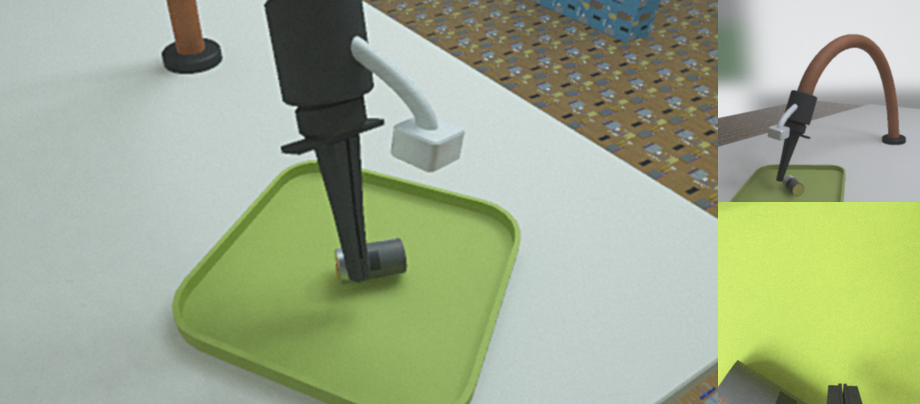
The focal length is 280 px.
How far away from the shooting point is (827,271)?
0.16 metres

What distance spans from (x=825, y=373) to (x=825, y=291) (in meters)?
0.04

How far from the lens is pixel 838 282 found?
160 mm

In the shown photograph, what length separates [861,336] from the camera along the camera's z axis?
0.16 metres

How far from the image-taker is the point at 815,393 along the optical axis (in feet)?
0.51

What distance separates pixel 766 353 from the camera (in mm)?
151

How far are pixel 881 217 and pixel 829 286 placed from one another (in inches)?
2.02

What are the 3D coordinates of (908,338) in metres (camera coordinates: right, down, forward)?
(0.052, 0.021, 0.165)

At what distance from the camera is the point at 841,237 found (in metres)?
0.16

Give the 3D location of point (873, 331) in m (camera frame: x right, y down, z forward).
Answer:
(0.031, 0.016, 0.162)

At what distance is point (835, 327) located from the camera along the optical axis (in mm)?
158

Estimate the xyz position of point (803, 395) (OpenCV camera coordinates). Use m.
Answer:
(-0.008, 0.050, 0.154)

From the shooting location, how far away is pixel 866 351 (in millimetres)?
160

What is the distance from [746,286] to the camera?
151 millimetres
